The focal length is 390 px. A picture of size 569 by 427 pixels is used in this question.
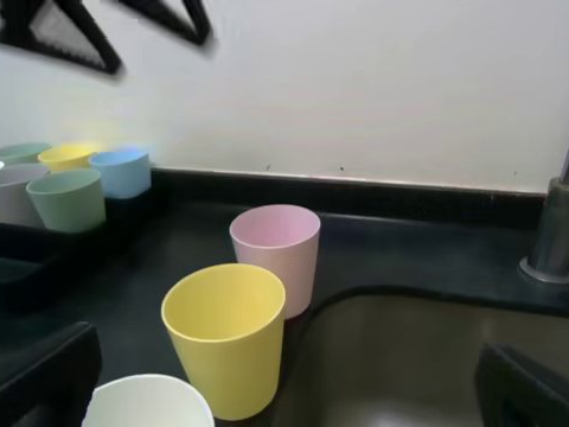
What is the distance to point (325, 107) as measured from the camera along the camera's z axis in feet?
1.620

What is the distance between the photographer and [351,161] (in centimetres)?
51.7

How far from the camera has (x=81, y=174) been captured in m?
0.481

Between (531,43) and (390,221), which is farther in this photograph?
(390,221)

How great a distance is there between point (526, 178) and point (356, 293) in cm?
27.2

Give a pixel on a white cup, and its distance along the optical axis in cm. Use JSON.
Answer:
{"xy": [148, 405], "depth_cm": 23.7}

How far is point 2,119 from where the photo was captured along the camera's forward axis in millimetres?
626

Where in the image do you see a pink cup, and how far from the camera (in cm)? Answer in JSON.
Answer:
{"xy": [279, 254], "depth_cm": 31.1}

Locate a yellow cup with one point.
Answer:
[224, 330]

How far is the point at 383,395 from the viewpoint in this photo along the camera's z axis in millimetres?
285

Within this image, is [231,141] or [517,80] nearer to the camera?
[517,80]

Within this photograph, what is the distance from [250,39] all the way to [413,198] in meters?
0.285

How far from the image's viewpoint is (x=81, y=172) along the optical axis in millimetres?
480

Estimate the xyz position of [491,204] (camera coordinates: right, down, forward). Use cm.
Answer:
(25.5, -1.1, 47.3)

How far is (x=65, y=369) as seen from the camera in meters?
0.083

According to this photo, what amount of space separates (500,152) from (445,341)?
261 millimetres

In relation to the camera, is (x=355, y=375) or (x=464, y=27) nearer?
(x=355, y=375)

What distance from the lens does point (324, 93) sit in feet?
1.595

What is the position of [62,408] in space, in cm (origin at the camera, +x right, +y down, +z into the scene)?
(-4.8, 4.2, 8.2)

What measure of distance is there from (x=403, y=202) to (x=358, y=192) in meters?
0.059
